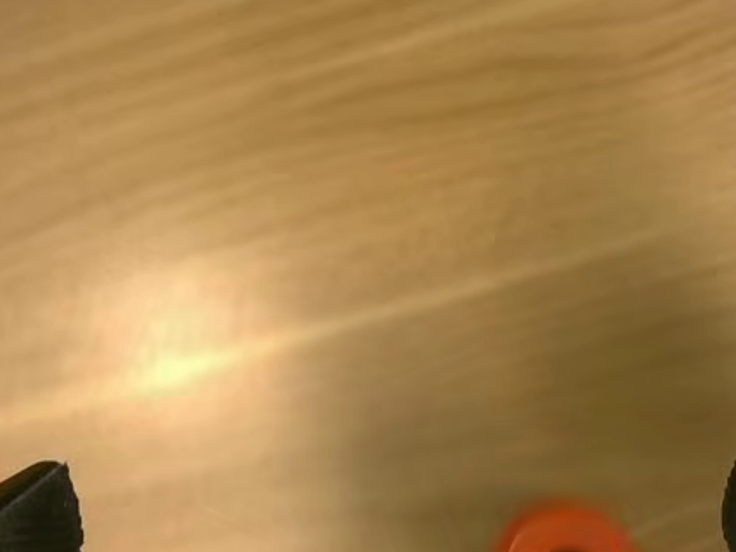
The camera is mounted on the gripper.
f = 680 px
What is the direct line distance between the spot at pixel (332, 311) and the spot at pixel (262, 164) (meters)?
It comes to 0.065 m.

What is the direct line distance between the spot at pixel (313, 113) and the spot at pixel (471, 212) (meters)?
It comes to 0.073 m.

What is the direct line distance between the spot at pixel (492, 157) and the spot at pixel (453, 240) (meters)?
It comes to 0.037 m.

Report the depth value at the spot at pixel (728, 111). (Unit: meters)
That's 0.248 m.

